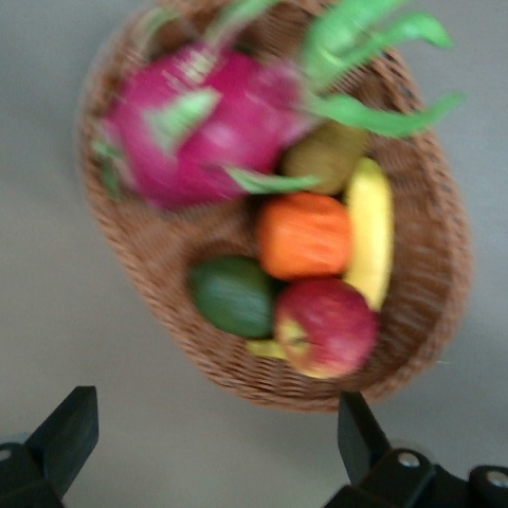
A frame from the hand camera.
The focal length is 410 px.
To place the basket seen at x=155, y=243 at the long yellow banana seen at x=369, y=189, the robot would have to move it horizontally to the right in the image.
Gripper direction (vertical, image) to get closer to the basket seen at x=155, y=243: up.
